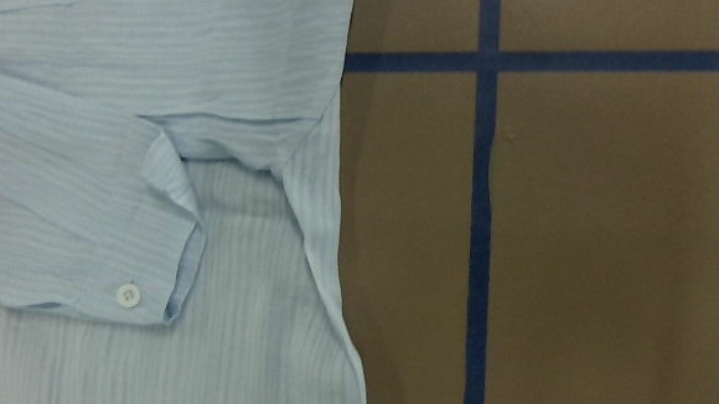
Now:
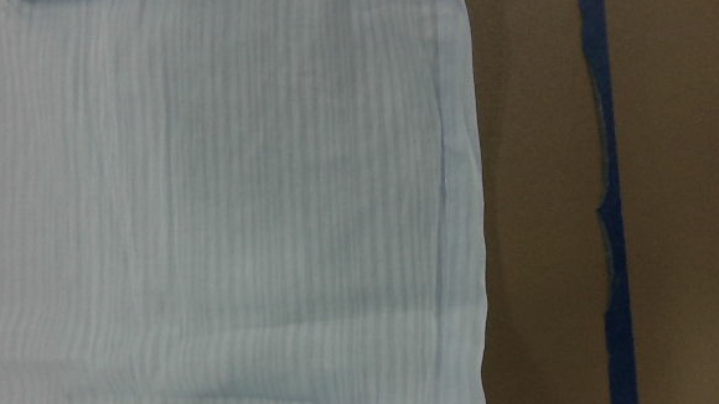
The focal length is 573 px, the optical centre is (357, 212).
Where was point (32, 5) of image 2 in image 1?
[19, 319]
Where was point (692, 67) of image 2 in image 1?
out of view
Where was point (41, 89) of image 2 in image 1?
[21, 394]
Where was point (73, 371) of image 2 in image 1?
out of view
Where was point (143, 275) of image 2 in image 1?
out of view
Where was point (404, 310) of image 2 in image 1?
out of view
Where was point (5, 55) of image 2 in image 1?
out of view
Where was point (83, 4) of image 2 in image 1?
[61, 329]
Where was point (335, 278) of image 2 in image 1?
out of view
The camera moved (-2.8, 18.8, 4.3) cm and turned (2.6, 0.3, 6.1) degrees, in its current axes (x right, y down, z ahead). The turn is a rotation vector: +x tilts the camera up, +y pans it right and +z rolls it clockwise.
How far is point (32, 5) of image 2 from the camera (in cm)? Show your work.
In image 1: (19, 319)
Lens distortion: small
With the camera's turn undone = (19, 319) rotated by (-2.6, -0.3, -6.1) degrees = (26, 383)
Disparity in y = 383 - 5 = 378 px
Pixels from centre = 383 - 212 = 171 px
Depth = (focal length * move down - pixels from centre * move ahead) / disparity = (573 * 18.8 - 171 * 4.3) / 378 = (10772.4 - 735.3) / 378 = 10037.1 / 378 = 26.6 cm
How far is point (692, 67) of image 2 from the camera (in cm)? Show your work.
In image 1: out of view, so can't triangulate
Depth ~ 22.0 cm
